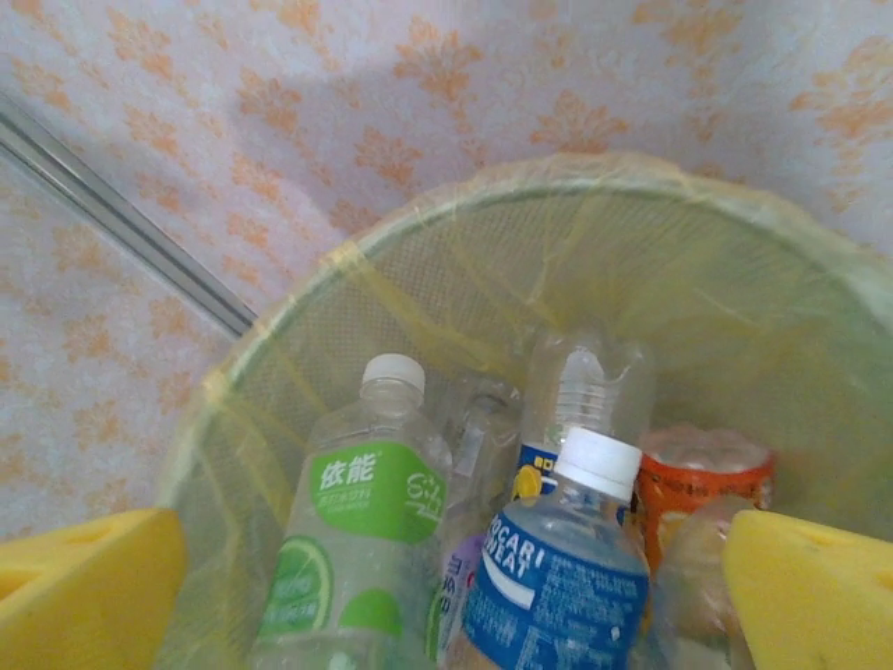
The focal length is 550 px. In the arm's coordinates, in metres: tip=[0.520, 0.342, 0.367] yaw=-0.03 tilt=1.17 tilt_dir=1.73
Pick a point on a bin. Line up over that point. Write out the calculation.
Bin: pixel (726, 320)
Going straight down, the gripper lands at: (599, 644)
Error right in the picture ≈ 0.070 m
Error up in the picture ≈ 0.103 m
Picture right, in the arm's axes = (cos(yaw), sin(yaw)) = (cos(-0.03), sin(-0.03)) = (1.000, -0.030)
Picture up, in the arm's axes = (-sin(yaw), cos(yaw)) = (0.030, 1.000)
Move = error right * picture right + error up * picture up = 0.070 * (1.000, -0.030) + 0.103 * (0.030, 1.000) = (0.073, 0.101) m
Target = tip + move = (0.520, 0.342) + (0.073, 0.101) = (0.593, 0.443) m
Distance to move = sqrt(0.073^2 + 0.101^2) = 0.125 m
Lined up before the move (within 0.02 m)? 0.125 >= 0.02, so no
